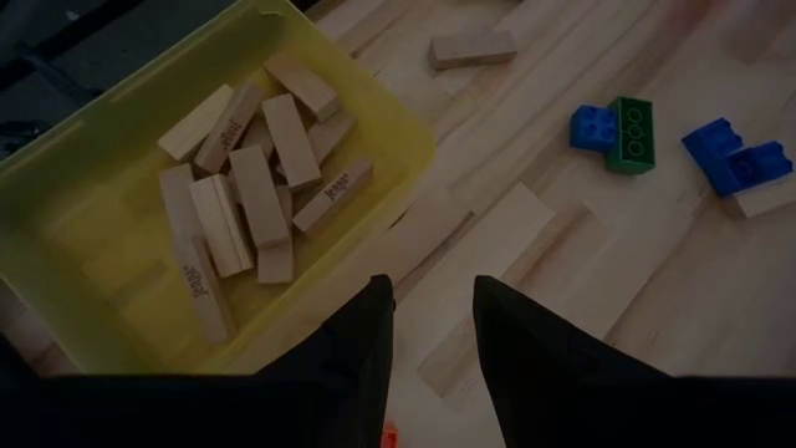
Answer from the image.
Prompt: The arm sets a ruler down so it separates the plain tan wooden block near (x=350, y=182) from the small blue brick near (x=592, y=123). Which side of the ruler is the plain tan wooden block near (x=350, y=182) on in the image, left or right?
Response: Left

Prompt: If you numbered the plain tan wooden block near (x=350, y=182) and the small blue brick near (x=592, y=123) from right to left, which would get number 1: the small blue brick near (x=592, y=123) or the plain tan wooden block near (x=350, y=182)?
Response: The small blue brick

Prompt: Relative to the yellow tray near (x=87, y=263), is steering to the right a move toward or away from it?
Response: Away from

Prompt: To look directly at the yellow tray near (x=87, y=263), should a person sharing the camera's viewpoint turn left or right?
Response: Left

